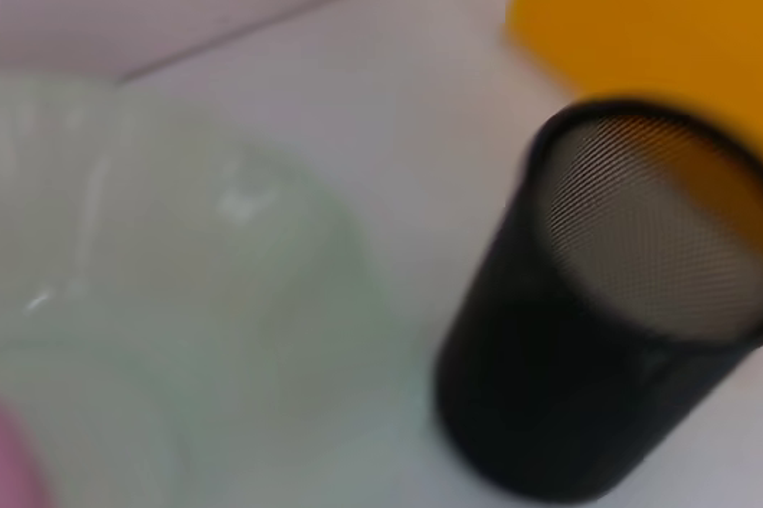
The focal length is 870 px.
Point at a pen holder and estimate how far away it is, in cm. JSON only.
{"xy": [631, 321], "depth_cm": 21.0}
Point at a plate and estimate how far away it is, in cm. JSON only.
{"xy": [169, 291], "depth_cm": 30.2}
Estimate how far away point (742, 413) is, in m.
0.329
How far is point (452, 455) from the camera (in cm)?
29.5
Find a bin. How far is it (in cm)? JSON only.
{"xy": [703, 62], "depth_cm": 35.0}
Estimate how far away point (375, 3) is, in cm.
41.8
